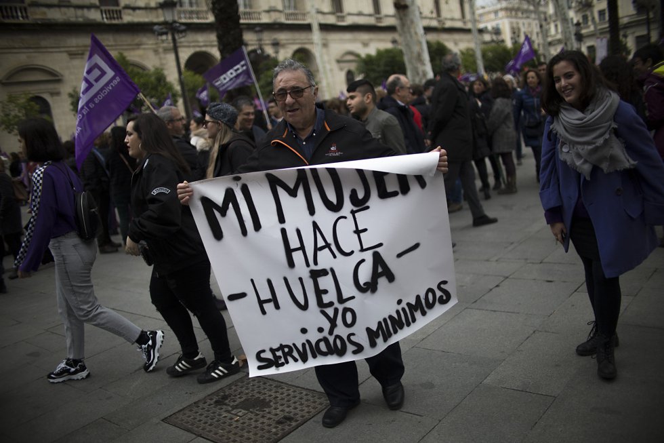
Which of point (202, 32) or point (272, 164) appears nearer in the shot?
point (272, 164)

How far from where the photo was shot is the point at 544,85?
133 inches

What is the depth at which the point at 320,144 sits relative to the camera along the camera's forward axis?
310 cm

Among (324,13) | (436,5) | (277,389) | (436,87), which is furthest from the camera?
(436,5)

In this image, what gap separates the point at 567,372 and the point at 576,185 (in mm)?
1094

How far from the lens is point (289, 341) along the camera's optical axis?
3100mm

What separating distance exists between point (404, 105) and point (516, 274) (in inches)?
100

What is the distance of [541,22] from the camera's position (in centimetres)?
3703

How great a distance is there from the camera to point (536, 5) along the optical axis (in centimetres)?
3300

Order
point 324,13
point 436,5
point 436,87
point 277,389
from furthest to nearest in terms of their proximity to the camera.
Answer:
point 436,5
point 324,13
point 436,87
point 277,389

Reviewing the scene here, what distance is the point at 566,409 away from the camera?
9.69 feet

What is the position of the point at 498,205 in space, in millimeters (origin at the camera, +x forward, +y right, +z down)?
(8766, 2546, -239)

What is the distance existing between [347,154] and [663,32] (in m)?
6.23

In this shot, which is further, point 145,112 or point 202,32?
point 202,32

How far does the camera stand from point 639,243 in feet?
10.3

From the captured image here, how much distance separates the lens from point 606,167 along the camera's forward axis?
3.09 meters

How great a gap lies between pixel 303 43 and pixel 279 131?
45022 millimetres

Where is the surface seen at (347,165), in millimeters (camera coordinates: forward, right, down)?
(2953, 79, -286)

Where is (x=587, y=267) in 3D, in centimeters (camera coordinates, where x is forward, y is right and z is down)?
(347, 155, 28)

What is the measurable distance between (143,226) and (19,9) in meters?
35.4

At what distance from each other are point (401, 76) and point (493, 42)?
67995 mm

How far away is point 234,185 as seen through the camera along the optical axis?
3084 millimetres

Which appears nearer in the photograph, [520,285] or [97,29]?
[520,285]
